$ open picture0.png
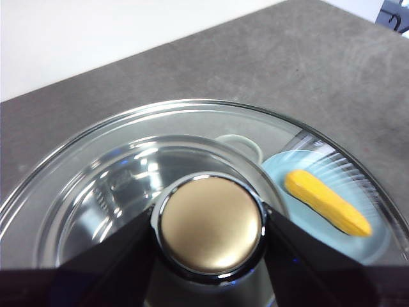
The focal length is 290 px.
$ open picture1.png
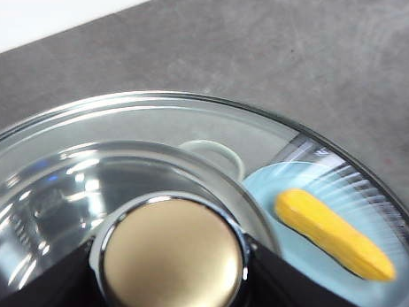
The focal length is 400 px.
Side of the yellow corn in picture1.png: right.
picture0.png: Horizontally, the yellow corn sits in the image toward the right.
